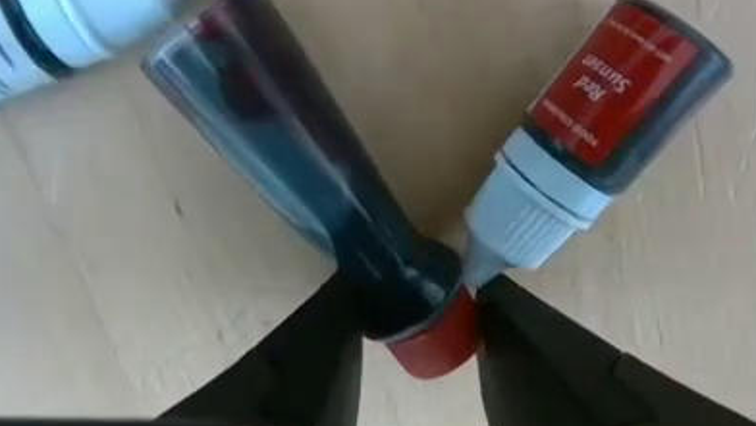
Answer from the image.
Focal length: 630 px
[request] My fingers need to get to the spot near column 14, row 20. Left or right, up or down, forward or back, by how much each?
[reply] left: 0.057 meters / up: 0.048 meters / back: 0.010 meters
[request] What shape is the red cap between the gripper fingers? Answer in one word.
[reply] Cylindrical
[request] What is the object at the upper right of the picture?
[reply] A small food colouring bottle
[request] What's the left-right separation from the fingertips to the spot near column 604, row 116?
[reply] right: 0.024 meters
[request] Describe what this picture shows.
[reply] Black gripper fingers are around the red-capped end of a dark container on a light wooden surface, with a small red-labelled bottle beside it and part of a white object at the upper left.
